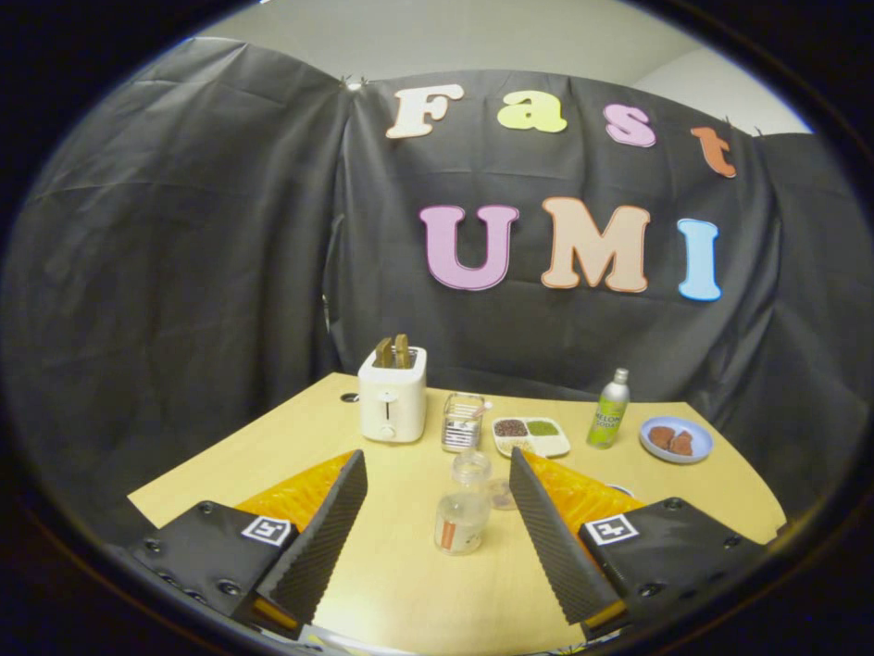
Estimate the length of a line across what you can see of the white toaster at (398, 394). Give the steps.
Physical size ≈ 12.0 cm
Opposite edges: (359, 393), (425, 395)
Size in pixels = √((425 − 359)² + (395 − 393)²) = 66 px
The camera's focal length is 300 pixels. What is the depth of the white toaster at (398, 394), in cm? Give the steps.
Depth = focal length × physical size ÷ size in pixels = 300 × 12.0 ÷ 66 = 54.5 cm
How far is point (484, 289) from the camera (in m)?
0.916
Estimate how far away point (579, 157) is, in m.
0.761
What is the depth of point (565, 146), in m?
0.764
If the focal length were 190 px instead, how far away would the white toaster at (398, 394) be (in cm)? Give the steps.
Depth = focal length × physical size ÷ size in pixels = 190 × 12.0 ÷ 66 = 34.5 cm
